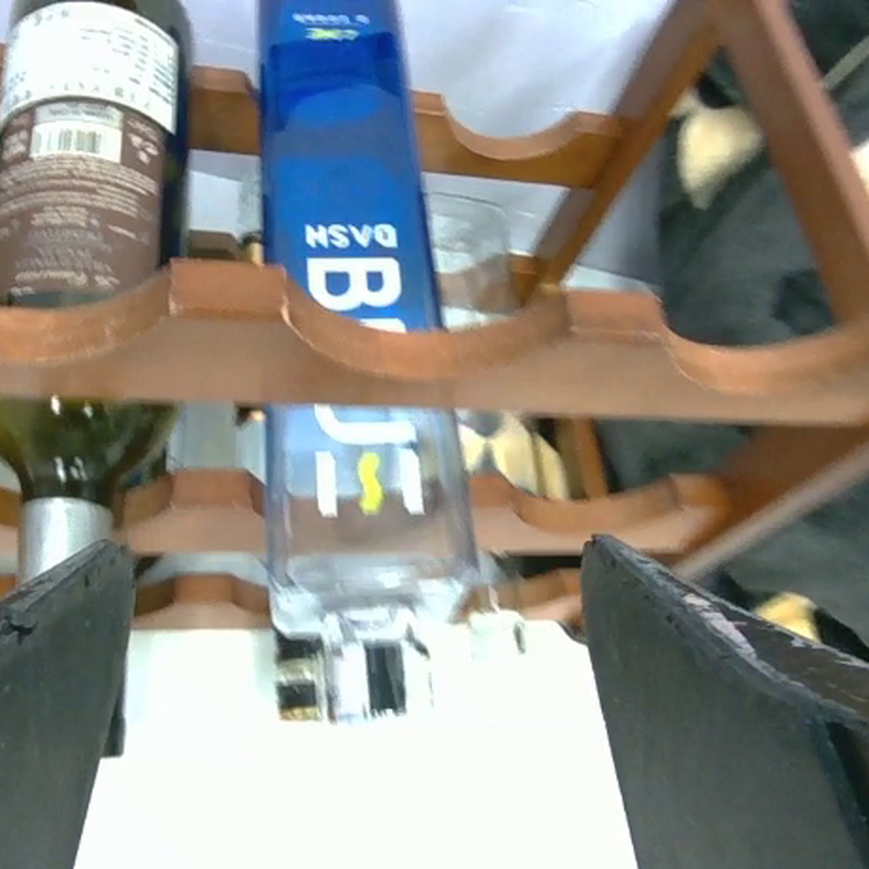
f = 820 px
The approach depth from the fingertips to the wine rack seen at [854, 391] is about 8.1 cm.
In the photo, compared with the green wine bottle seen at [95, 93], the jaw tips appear lower.
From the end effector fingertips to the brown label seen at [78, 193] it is 18.7 cm.
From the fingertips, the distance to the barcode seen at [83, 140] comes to 20.6 cm.
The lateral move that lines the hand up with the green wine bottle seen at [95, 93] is 9.3 cm to the left.
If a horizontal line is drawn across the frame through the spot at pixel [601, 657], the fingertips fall above it.
